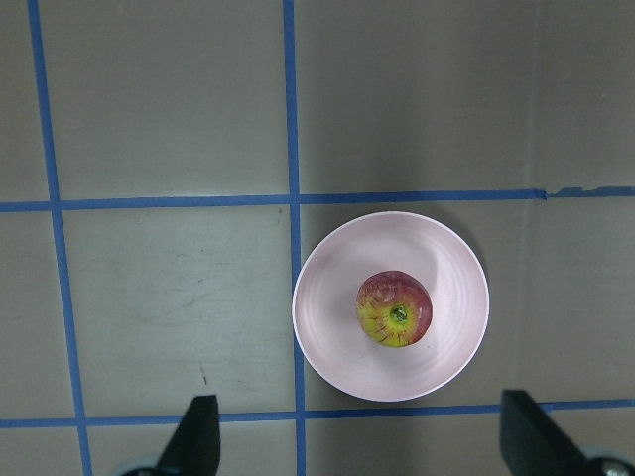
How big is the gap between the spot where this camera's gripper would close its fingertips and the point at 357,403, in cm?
37.4

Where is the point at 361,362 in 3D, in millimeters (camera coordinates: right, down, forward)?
(43, 136, 496)

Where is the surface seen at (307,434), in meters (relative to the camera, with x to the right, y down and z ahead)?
(-0.017, 0.223, 0.516)

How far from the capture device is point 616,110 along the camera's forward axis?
1.510ft

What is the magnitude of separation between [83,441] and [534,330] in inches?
20.24

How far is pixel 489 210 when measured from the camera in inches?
18.73

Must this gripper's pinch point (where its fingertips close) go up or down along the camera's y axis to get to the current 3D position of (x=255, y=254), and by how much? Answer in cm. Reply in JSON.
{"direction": "up", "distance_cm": 4.0}

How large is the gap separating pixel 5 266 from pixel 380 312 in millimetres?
388

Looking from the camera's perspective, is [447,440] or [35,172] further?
[447,440]

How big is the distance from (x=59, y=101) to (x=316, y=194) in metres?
0.27

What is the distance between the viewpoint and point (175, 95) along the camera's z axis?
0.45 meters

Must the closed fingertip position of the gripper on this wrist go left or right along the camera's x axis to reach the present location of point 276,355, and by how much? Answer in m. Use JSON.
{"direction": "left", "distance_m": 0.061}

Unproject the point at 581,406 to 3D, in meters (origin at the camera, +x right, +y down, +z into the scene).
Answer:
(0.295, 0.192, 0.518)

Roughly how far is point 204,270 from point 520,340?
0.35m

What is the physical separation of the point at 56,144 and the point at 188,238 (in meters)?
0.16

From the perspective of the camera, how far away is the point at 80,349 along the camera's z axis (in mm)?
493

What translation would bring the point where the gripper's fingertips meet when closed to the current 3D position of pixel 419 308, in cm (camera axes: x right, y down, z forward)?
(7.7, 0.7, 25.7)

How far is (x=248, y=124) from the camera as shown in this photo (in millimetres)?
457

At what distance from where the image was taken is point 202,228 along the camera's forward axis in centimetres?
47.3

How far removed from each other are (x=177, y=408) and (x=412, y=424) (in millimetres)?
263

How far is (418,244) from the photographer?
1.559 ft

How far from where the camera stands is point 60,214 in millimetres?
468

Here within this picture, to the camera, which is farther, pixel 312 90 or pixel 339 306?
pixel 339 306

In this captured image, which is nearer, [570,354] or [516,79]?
[516,79]

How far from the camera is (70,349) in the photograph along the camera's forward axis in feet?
1.62
